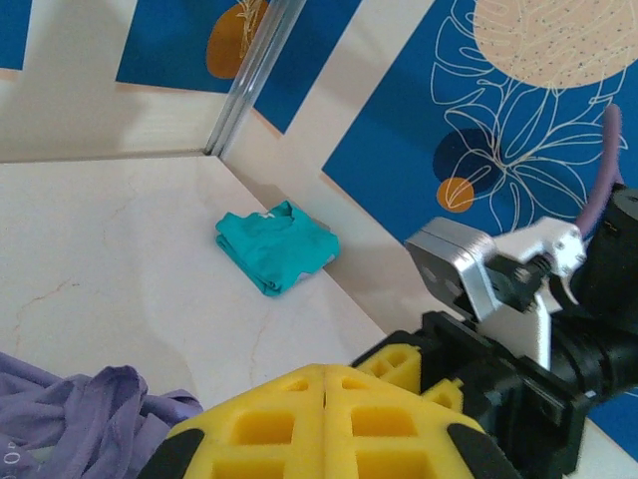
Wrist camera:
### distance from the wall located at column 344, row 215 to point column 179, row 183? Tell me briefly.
Just about 31.4 cm.

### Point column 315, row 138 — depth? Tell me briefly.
76.9 cm or so.

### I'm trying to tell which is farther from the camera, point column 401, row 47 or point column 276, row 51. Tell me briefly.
Point column 276, row 51, I'd say.

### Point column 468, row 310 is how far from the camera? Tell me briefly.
Roughly 18.8 cm.

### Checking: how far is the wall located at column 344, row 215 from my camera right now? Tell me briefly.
The camera is 77.3 cm from the wall located at column 344, row 215.

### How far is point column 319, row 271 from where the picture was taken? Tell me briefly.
74.8 cm, roughly.

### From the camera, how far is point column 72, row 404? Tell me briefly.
It's about 31.1 cm away.

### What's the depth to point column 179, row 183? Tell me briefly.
Its depth is about 71.5 cm.

